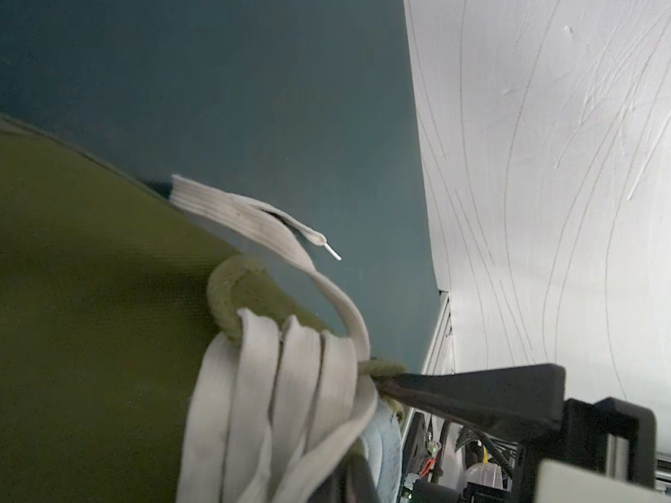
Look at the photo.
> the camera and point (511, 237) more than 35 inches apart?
no
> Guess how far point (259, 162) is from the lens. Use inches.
Point (259, 162) sits about 7.9 inches away.
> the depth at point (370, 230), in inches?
13.4 inches.
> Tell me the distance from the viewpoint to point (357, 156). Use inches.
It's roughly 12.3 inches from the lens.
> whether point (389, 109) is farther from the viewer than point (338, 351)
yes
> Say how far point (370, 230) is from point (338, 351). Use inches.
The distance is about 9.4 inches.
